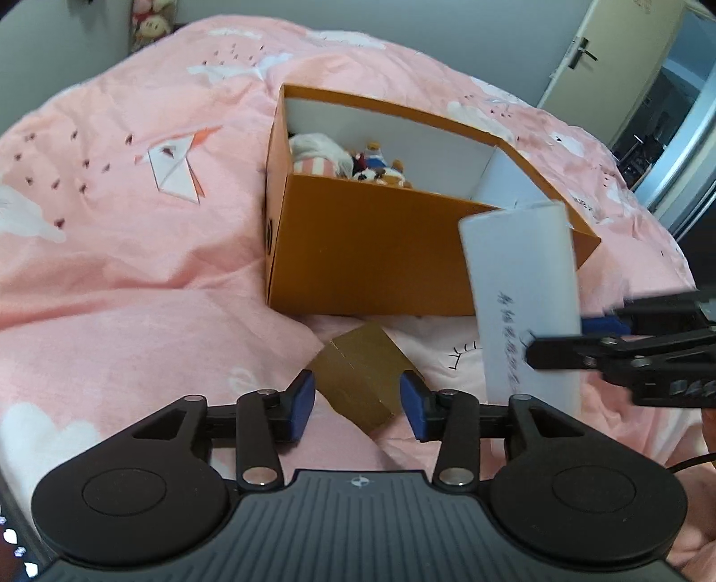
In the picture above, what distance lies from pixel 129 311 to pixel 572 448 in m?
0.193

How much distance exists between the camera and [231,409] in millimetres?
91

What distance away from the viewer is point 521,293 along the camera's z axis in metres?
0.168

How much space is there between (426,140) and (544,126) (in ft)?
2.891

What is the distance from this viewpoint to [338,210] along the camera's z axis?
18.8 cm

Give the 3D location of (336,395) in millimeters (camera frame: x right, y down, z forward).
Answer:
(-13, 55, 186)

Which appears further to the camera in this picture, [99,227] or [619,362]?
[99,227]

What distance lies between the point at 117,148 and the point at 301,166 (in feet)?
0.822

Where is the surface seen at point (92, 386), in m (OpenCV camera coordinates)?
(-0.108, 0.035, 0.100)

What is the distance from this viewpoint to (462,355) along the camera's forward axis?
0.289 m

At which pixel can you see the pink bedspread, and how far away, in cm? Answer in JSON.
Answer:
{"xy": [134, 250], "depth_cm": 22.5}

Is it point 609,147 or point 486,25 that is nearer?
point 486,25

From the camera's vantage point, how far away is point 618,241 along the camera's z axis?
1.062ft

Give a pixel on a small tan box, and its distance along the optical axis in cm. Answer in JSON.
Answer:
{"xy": [361, 381], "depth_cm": 18.1}

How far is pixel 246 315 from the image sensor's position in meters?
0.202

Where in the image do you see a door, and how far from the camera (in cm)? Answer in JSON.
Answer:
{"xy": [578, 57], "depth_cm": 130.8}

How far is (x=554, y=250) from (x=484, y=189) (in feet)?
1.052

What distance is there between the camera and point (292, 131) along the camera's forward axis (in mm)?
333

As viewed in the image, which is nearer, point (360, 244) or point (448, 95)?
point (360, 244)

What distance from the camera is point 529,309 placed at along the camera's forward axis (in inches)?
6.54

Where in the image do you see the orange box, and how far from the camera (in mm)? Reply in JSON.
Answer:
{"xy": [371, 263], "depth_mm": 227}
